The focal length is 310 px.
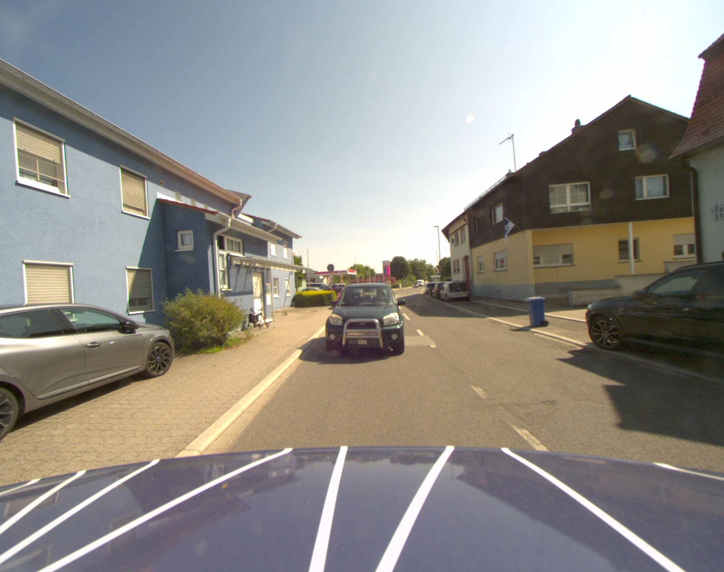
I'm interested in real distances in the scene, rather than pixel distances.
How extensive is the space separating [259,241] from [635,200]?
19809mm

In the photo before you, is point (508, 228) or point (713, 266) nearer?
point (713, 266)

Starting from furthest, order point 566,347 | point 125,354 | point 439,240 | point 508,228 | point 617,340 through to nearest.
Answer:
point 439,240 → point 508,228 → point 566,347 → point 617,340 → point 125,354

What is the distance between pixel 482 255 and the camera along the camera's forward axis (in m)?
25.5

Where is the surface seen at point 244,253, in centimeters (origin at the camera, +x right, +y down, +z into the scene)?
(-461, -125, 1199)

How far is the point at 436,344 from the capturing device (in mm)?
8834

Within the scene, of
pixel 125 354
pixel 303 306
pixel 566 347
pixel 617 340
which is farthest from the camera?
pixel 303 306

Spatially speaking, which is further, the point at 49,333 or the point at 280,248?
the point at 280,248

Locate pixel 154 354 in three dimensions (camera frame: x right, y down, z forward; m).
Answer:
(-3.68, 1.21, 5.31)

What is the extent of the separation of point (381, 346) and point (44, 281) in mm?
7155

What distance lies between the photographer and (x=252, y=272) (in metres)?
12.5

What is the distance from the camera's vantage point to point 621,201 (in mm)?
17892

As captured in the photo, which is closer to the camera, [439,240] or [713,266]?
[713,266]

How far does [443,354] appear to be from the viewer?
7.63 m

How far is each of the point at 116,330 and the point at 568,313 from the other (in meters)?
15.2

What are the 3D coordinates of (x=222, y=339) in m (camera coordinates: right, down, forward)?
(-3.61, 1.38, 7.88)

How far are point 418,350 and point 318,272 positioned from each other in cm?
6422

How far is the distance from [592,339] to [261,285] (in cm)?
1161

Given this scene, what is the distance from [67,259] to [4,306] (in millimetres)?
1524

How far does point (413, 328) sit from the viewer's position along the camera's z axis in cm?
1205

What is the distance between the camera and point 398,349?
7220 mm

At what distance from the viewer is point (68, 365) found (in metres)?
3.77

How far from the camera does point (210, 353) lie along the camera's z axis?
7709 millimetres
